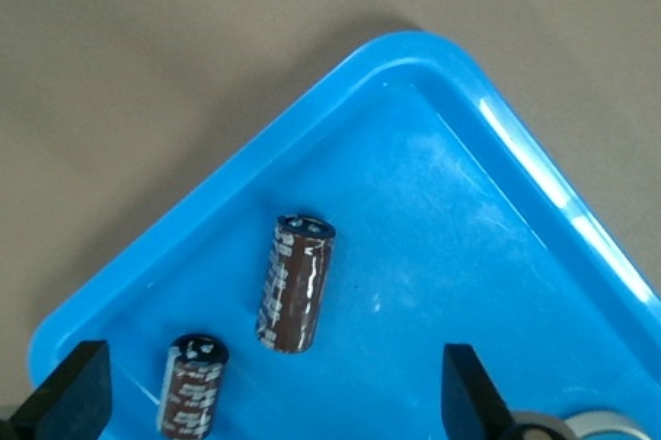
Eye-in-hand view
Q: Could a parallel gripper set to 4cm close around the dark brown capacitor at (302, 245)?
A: Yep.
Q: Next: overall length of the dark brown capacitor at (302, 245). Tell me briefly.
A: That's around 6.5cm.
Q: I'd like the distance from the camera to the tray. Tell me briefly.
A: It's about 28.7cm away.
